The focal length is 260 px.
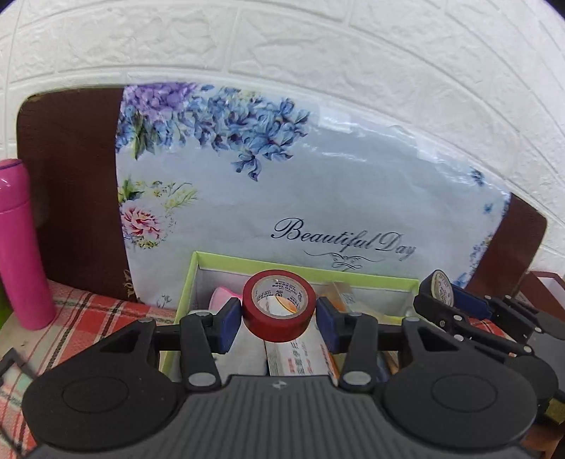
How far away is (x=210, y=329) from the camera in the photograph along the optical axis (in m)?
0.105

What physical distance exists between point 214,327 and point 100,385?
0.200ft

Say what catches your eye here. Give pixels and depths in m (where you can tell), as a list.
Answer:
- red tape roll [279, 311]
- plaid tablecloth [92, 311]: 0.258 m
- pink flask [21, 243]
- open green box [247, 263]: 0.274 m

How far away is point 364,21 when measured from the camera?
0.173m

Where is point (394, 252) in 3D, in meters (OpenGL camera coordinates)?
(0.135, -0.016, -0.287)

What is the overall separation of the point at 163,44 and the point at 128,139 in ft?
0.311

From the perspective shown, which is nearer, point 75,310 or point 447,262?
point 75,310

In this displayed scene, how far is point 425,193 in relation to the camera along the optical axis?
0.820 ft

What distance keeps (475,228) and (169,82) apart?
0.397m

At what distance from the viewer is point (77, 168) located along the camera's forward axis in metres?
0.202

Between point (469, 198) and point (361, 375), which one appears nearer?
point (361, 375)

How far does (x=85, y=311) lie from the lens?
253mm

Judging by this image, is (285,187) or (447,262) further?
(447,262)

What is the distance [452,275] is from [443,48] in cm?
30.7

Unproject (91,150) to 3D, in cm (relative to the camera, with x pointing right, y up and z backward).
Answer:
(-18.0, 8.5, -19.5)

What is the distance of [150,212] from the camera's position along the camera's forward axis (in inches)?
9.07

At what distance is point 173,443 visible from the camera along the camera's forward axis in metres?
0.038

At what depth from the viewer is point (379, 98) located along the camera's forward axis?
217mm
